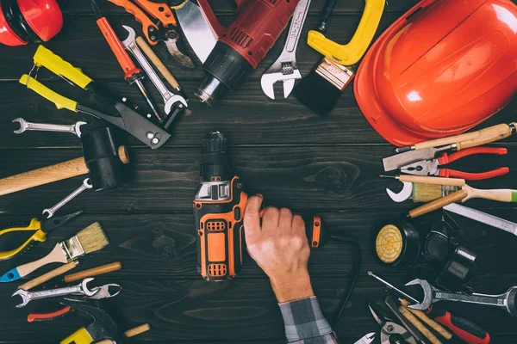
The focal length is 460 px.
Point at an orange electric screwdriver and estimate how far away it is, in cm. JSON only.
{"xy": [227, 214], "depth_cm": 66.2}
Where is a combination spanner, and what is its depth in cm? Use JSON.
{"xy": [463, 297], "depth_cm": 69.9}
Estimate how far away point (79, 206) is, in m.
0.727
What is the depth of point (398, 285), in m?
0.731
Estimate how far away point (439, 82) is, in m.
0.602
